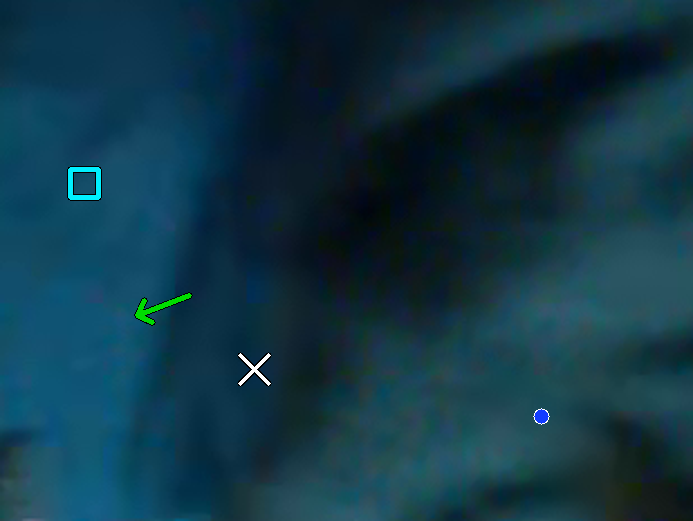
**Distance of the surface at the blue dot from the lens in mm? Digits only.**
108

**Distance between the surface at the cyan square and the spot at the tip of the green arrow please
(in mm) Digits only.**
29

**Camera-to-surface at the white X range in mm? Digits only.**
133

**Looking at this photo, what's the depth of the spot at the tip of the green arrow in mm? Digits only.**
142

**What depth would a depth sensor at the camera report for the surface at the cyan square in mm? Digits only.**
127

